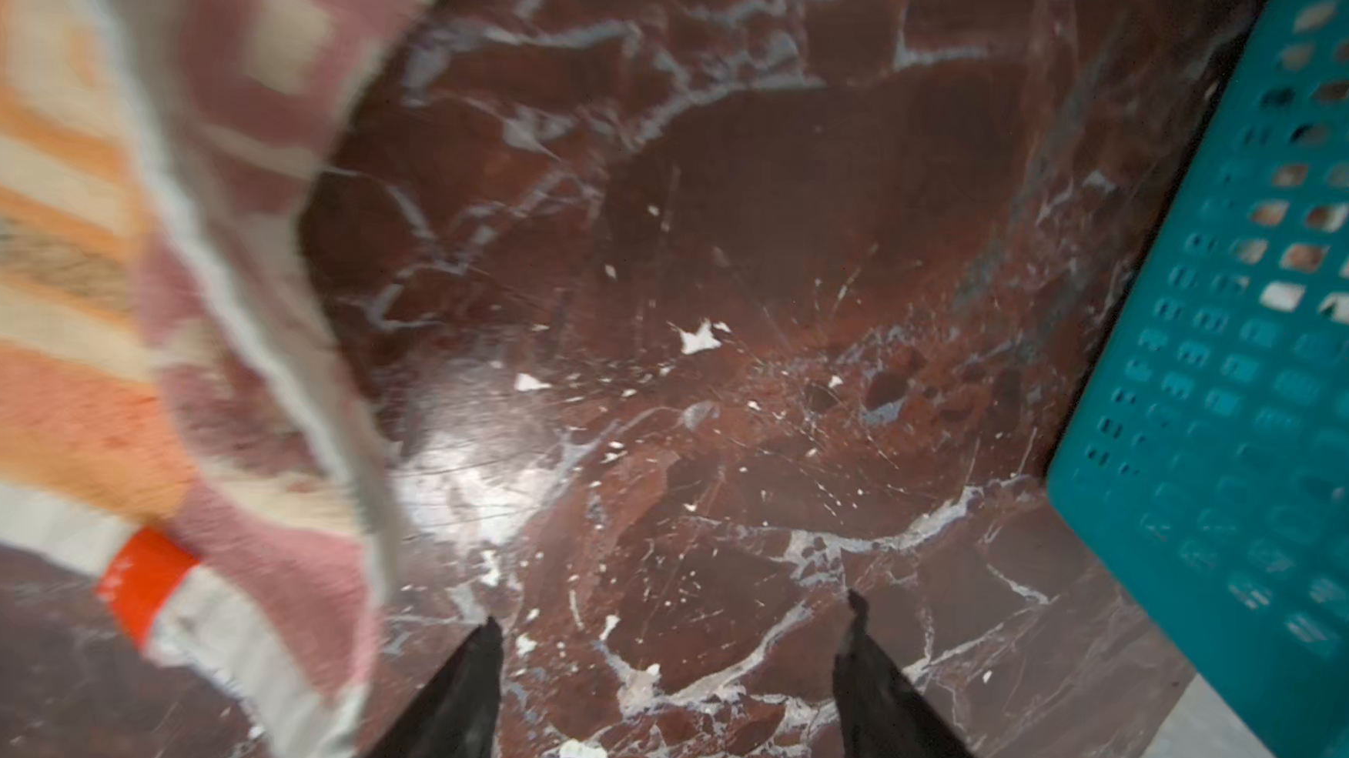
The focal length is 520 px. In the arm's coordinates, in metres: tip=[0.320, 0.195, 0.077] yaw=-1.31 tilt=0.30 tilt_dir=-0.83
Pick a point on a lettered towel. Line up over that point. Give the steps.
Lettered towel: pixel (61, 210)
Going straight down, the gripper lands at: (596, 458)
Gap right in the image ~ -0.100 m
Gap up in the image ~ 0.071 m
Image right, in the arm's axes = (cos(yaw), sin(yaw)) = (cos(-1.31), sin(-1.31)) = (0.258, -0.966)
Image up, in the arm's axes = (-sin(yaw), cos(yaw)) = (0.966, 0.258)
Move = gap right * image right + gap up * image up = -0.100 * (0.258, -0.966) + 0.071 * (0.966, 0.258) = (0.043, 0.115) m
Goal = tip + move = (0.320, 0.195) + (0.043, 0.115) = (0.363, 0.310) m
Length of the move = sqrt(0.043**2 + 0.115**2) = 0.123 m
Lined up to begin with (within 0.02 m)? 0.123 >= 0.02, so no
